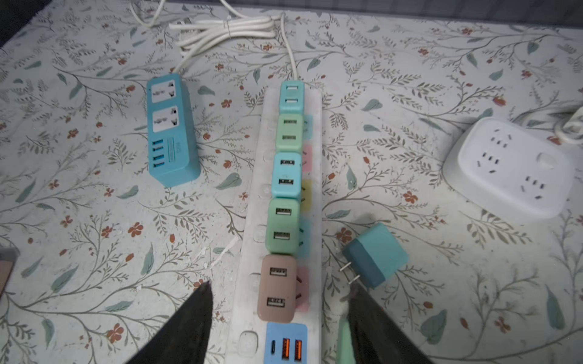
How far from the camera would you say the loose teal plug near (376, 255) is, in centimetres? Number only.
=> 19.2
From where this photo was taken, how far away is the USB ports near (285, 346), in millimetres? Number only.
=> 166
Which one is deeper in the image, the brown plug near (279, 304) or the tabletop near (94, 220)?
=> tabletop
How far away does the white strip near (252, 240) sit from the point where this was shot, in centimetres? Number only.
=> 20.3
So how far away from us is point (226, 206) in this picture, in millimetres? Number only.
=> 249
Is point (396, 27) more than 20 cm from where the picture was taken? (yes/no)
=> yes
